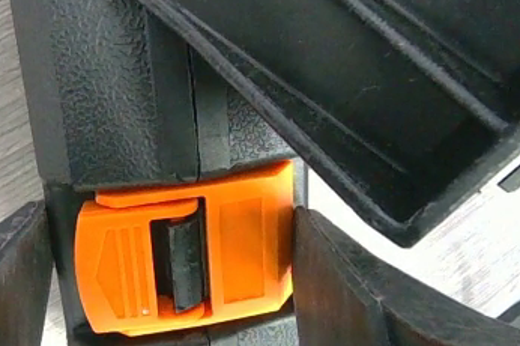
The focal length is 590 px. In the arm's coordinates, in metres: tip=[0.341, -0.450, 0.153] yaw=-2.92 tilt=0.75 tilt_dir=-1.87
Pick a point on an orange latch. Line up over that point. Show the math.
Orange latch: pixel (251, 203)
Going straight down, the gripper lands at: (167, 216)
Error right in the picture: about 0.010 m
Error up in the picture: about 0.009 m
Picture right, in the arm's axes = (cos(yaw), sin(yaw)) = (cos(-2.92), sin(-2.92)) = (-0.976, -0.220)
Picture up, in the arm's axes = (-sin(yaw), cos(yaw)) = (0.220, -0.976)
Move = error right * picture right + error up * picture up = 0.010 * (-0.976, -0.220) + 0.009 * (0.220, -0.976) = (-0.008, -0.011) m
Target = tip + move = (0.341, -0.450) + (-0.008, -0.011) = (0.333, -0.461) m
Distance to move = sqrt((-0.008)^2 + (-0.011)^2) = 0.014 m
Lined up already (within 0.02 m)? 0.014 < 0.02, so yes
